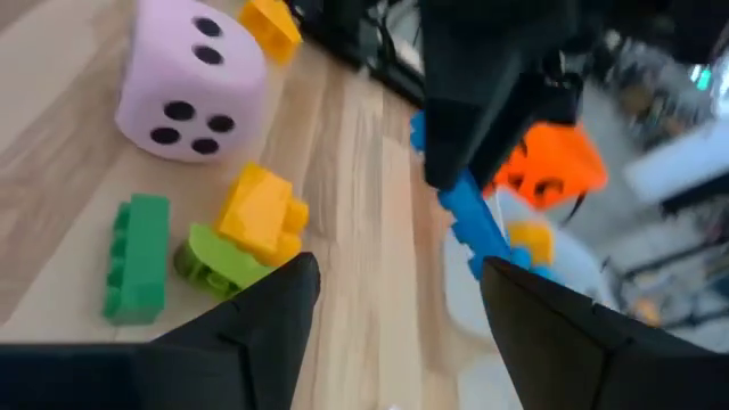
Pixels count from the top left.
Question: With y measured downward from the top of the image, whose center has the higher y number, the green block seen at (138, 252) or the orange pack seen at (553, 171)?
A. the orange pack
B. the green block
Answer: B

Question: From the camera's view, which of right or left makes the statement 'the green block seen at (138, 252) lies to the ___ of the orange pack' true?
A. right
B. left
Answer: B

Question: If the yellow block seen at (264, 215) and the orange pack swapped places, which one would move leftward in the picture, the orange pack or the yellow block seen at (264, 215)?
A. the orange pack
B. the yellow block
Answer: A

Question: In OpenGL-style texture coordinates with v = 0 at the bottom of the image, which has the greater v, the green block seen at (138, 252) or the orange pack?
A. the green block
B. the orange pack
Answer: B

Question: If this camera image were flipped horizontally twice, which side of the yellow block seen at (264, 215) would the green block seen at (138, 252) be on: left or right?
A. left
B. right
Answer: A

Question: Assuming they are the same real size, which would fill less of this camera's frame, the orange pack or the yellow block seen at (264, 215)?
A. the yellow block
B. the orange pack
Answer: B

